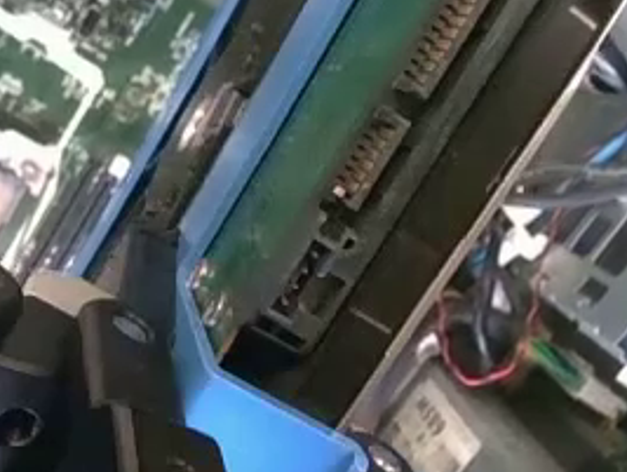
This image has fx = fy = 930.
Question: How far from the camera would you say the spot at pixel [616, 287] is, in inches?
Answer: 15.3

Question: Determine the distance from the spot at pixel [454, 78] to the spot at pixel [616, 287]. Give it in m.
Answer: 0.275

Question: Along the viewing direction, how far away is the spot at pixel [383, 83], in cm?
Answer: 13.8

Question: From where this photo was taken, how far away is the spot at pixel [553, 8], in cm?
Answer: 13.5

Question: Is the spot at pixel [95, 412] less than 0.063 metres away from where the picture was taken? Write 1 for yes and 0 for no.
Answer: 0

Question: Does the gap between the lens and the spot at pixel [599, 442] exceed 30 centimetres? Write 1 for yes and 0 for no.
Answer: 1

